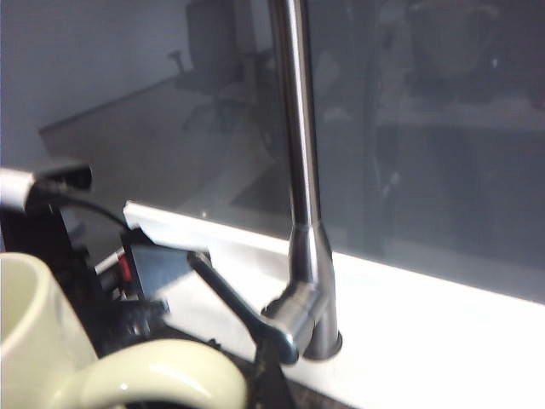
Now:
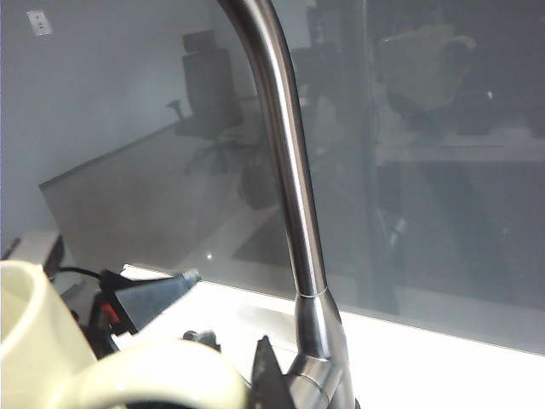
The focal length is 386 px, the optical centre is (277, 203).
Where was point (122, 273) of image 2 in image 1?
[126, 212]
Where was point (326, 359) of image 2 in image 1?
[315, 287]
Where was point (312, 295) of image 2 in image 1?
[306, 225]
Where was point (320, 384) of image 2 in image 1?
[308, 308]
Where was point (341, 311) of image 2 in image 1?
[332, 248]
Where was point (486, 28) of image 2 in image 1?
out of view
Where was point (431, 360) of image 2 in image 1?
[410, 297]
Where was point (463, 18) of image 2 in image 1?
out of view
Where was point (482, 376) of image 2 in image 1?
[455, 312]
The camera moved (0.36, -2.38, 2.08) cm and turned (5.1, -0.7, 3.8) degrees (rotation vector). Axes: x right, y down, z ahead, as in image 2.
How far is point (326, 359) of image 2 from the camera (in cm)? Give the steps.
In image 1: (315, 287)
Lens distortion: small
Corrected for the turn = (315, 287) rotated by (-5.1, 0.7, -3.8) degrees = (328, 321)
Parallax in y = 321 - 359 = -38 px
Pixels from centre = 321 - 203 = 118 px
Depth = (focal length * move down - pixels from centre * move ahead) / parallax = (386 * (-2.38) - 118 * 2.08) / (-38) = (-918.68 - 245.44) / (-38) = -1164.12 / (-38) = 30.6 cm
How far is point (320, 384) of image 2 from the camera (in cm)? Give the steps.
In image 1: (308, 308)
Lens distortion: small
Corrected for the turn = (308, 308) rotated by (-5.1, 0.7, -3.8) degrees = (322, 343)
Parallax in y = 343 - 384 = -41 px
Pixels from centre = 343 - 203 = 140 px
Depth = (focal length * move down - pixels from centre * move ahead) / parallax = (386 * (-2.38) - 140 * 2.08) / (-41) = (-918.68 - 291.2) / (-41) = -1209.88 / (-41) = 29.5 cm
